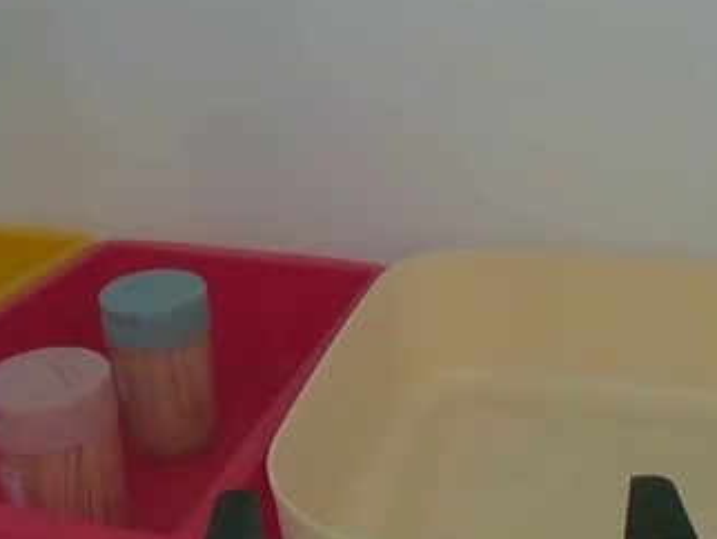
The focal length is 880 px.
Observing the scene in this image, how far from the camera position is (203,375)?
0.38 m

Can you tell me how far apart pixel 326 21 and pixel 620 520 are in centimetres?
27.2

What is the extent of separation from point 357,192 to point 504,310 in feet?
0.35

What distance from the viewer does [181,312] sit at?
0.36 metres

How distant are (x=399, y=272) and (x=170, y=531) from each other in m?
0.15

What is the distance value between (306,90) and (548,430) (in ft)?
0.69

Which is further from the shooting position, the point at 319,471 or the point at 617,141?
the point at 617,141

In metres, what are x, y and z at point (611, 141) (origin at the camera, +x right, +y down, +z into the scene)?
(0.122, -0.062, 0.423)

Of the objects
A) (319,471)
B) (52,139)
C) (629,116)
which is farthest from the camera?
(52,139)

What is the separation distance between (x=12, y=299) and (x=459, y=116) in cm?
22.9

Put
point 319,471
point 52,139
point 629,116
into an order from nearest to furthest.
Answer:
point 319,471 → point 629,116 → point 52,139

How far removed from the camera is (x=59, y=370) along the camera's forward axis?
322 mm

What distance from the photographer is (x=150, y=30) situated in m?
0.47

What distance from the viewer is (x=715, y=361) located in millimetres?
406

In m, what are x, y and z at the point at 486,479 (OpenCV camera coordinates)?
(0.055, 0.090, 0.370)

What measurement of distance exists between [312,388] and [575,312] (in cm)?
16.0

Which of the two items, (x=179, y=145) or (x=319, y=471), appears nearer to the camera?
(x=319, y=471)

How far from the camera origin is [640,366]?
41.5 cm

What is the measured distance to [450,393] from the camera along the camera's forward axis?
425 mm

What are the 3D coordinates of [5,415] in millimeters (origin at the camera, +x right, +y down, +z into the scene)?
(-120, 50, 301)

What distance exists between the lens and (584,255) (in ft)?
1.35

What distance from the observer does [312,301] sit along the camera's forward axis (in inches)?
17.20
